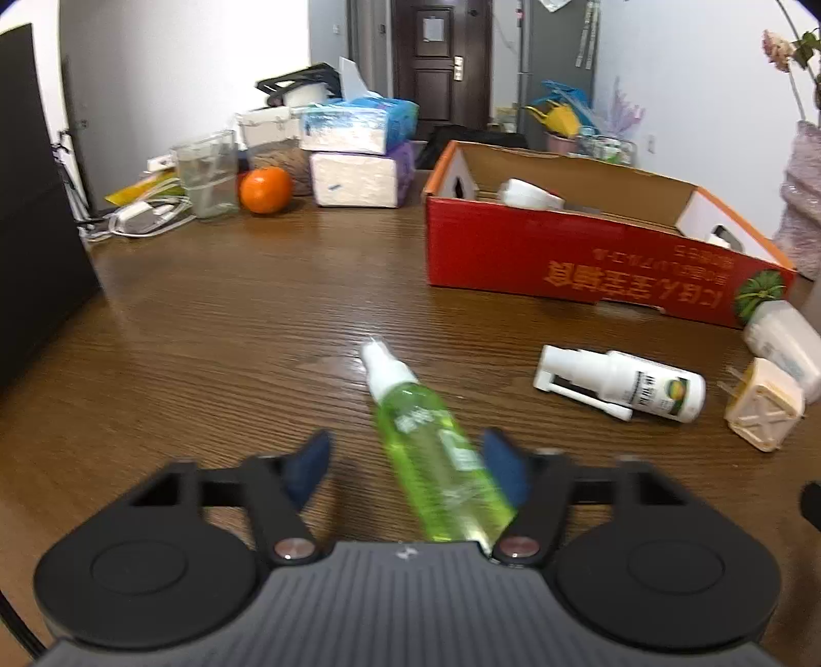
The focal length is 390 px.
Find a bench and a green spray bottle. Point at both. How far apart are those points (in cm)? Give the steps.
Bench: pixel (206, 334), depth ≈ 25.3 cm
Green spray bottle: pixel (436, 452), depth ≈ 13.7 cm
Difference in the image plane ≈ 16.5 cm
Depth difference = 25.3 - 13.7 = 11.6 cm
Distance = sqrt(difference in the image plane^2 + depth difference^2) = sqrt(16.5^2 + 11.6^2) = 20.2 cm
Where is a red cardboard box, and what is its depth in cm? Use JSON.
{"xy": [565, 262], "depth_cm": 25.3}
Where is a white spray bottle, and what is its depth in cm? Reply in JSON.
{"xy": [621, 383], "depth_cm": 18.1}
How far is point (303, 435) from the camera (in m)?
0.19
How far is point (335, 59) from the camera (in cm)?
246.2
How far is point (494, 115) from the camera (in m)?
3.91
